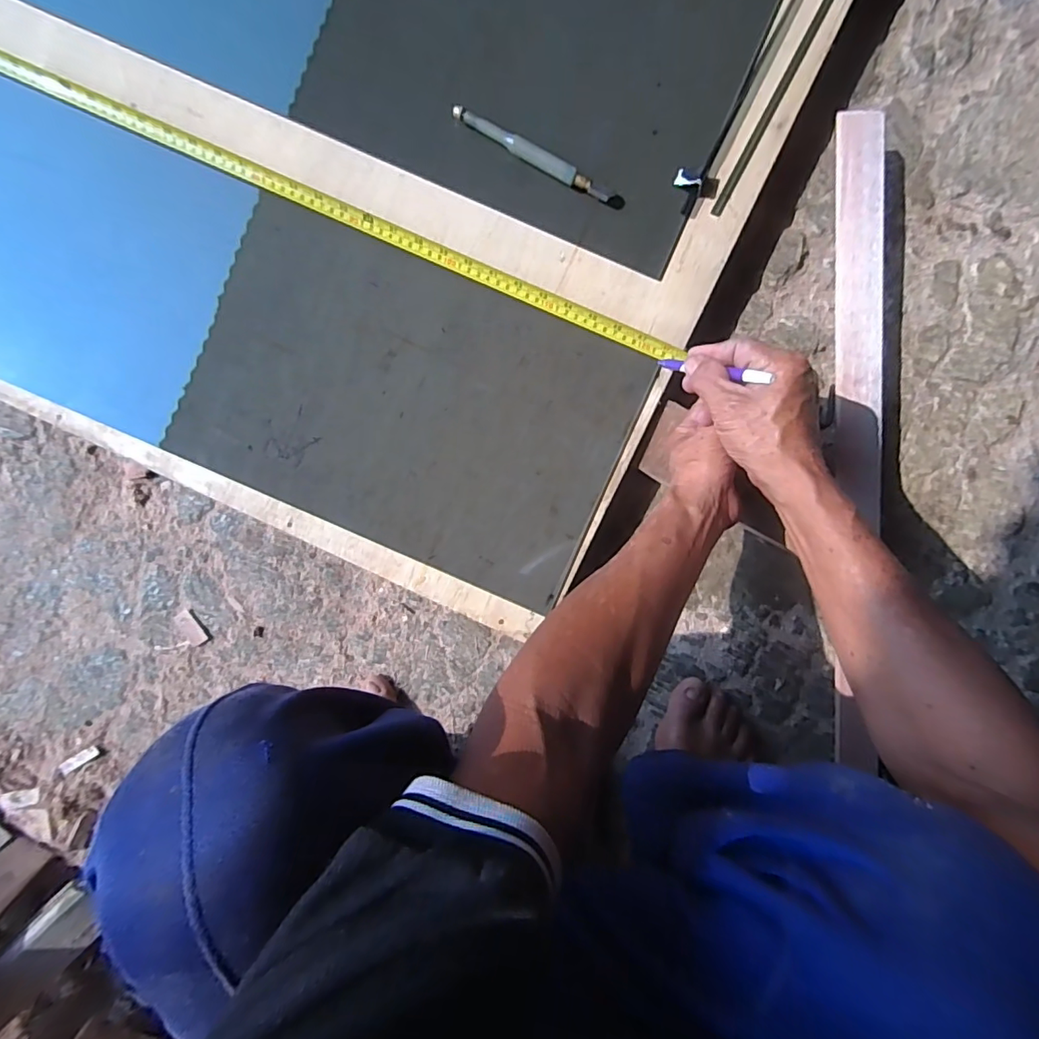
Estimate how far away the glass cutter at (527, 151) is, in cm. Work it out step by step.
Opposite edges: (452, 111), (625, 205)
True size across the line of sight: about 18.1 cm
Apparent size = sqrt((625 - 452)^2 + (205 - 111)^2) = 197 px
Focal length: about 510 px
Distance = focal length * true size / apparent size = 510 * 18.1 / 197 = 46.9 cm
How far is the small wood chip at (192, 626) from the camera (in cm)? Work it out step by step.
Opposite edges: (178, 612), (202, 645)
True size across the line of sight: about 4.5 cm
Apparent size = sqrt((202 - 178)^2 + (645 - 612)^2) = 41 px
Distance = focal length * true size / apparent size = 510 * 4.5 / 41 = 56.0 cm
